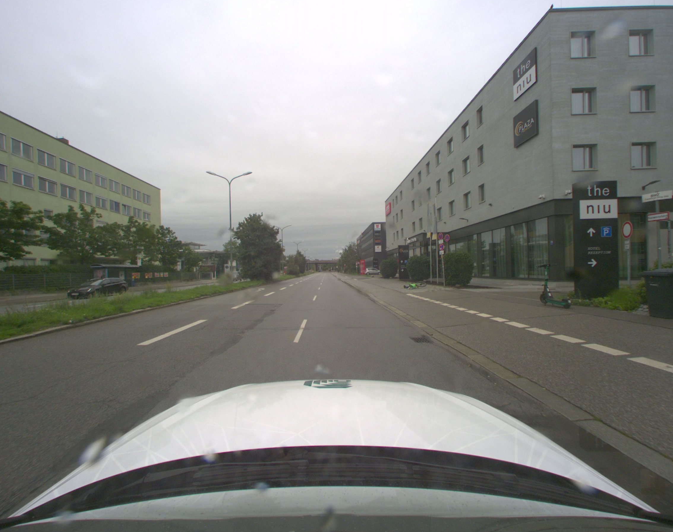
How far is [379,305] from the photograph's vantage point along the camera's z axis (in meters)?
12.1

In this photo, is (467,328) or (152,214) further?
(152,214)

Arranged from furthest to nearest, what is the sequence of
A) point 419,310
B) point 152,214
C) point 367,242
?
point 367,242
point 152,214
point 419,310

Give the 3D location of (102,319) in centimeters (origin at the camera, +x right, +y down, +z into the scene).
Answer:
(-737, 166, 870)

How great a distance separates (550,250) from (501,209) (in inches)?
215

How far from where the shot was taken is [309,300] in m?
14.7

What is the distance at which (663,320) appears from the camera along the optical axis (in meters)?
6.22

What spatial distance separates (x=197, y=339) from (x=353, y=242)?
68.4 metres

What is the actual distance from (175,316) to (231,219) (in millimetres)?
17785

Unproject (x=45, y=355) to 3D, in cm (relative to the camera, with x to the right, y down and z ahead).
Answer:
(-547, 166, 514)

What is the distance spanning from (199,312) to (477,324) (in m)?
9.35

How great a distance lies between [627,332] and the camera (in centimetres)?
560

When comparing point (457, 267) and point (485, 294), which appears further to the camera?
point (457, 267)

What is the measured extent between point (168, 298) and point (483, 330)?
13.1 m

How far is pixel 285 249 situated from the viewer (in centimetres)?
4044

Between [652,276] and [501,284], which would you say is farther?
[501,284]

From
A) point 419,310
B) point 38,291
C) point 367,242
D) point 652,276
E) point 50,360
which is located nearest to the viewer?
point 50,360

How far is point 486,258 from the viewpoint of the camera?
965 inches

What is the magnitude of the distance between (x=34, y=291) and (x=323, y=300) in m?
26.0

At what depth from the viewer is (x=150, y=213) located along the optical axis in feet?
182

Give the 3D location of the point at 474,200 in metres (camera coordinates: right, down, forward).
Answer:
(11.83, -5.55, 25.43)

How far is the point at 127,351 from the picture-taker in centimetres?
549

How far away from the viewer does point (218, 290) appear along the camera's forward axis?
746 inches
